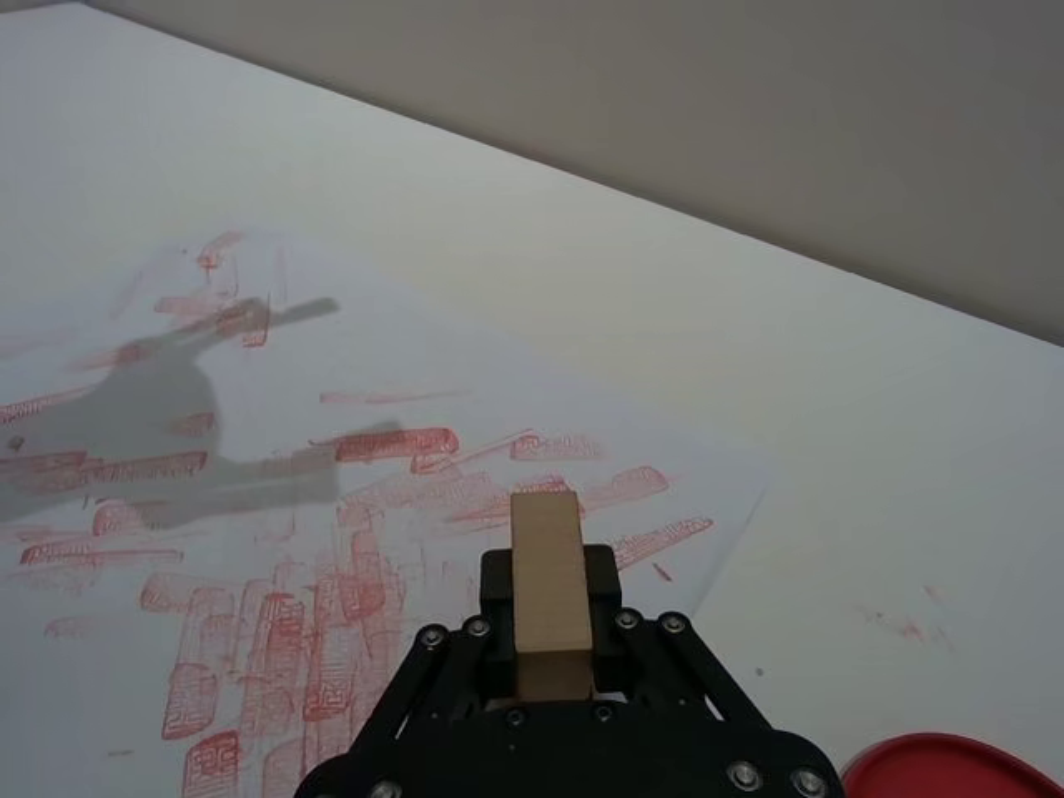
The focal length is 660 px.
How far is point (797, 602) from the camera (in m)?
0.191
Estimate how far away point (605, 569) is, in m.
0.154
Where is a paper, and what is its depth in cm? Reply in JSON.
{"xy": [235, 551], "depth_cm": 19.4}
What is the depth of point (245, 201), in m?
0.345
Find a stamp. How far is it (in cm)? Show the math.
Location: (547, 589)
Endpoints: (513, 596), (588, 594)
Size in the image = sqrt((588 - 513)^2 + (596 - 594)^2) = 75 px
True size: about 1.7 cm
Depth = focal length * true size / size in the image = 660 * 1.7 / 75 = 15.0 cm
